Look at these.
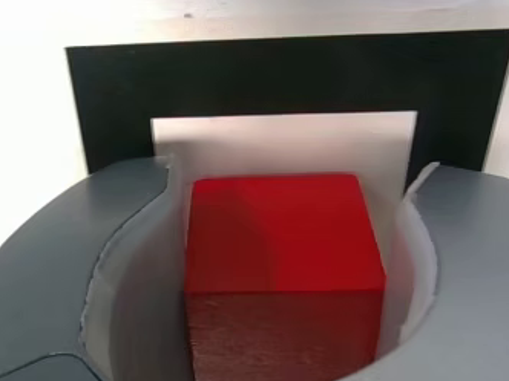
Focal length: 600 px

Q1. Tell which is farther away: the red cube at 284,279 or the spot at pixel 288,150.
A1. The spot at pixel 288,150

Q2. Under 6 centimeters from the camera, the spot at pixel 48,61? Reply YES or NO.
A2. NO

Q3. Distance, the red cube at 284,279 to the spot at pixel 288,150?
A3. Approximately 3.7 centimeters

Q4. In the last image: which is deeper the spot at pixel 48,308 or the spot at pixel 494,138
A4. The spot at pixel 494,138

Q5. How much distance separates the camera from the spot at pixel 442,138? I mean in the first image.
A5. Approximately 14.8 centimeters

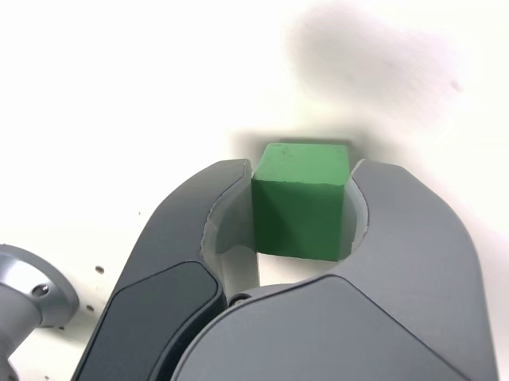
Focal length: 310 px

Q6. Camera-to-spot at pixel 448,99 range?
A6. Approximately 14.6 centimeters

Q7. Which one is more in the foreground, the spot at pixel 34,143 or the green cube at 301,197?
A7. The green cube at 301,197

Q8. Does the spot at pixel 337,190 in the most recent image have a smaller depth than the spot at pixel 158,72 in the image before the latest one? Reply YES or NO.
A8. YES

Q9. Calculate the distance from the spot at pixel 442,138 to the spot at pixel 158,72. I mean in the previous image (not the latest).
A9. Approximately 6.8 centimeters

